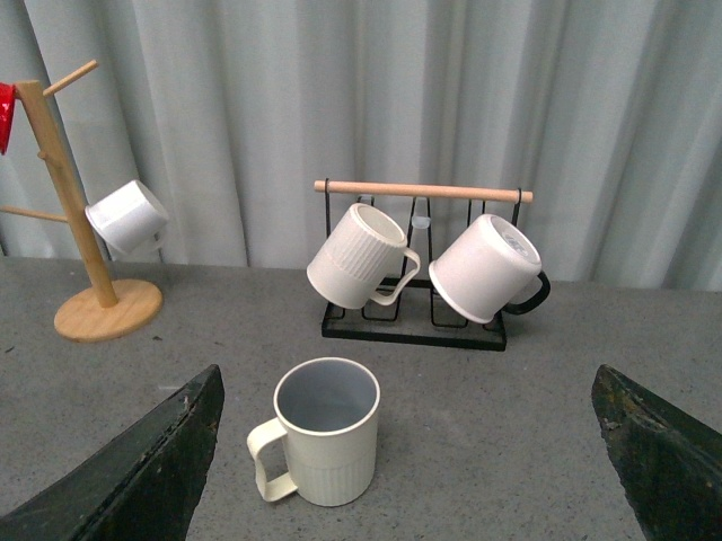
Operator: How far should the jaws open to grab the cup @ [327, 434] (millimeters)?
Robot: 91mm
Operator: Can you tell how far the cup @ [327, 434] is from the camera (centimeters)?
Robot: 31.9cm
